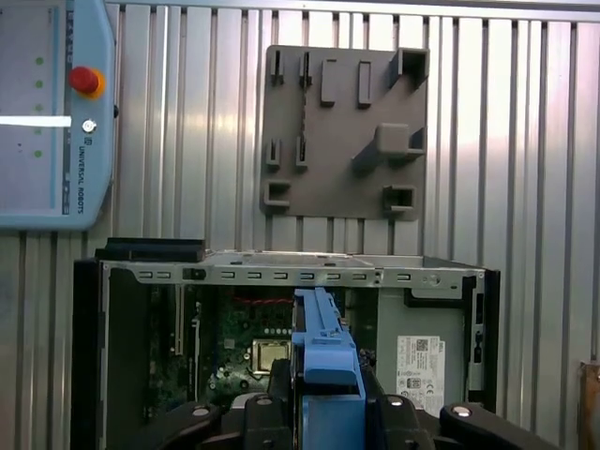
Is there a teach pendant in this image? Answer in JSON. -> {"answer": true}
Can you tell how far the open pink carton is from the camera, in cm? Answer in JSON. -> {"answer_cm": null}
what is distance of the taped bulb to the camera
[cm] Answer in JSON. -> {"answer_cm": null}
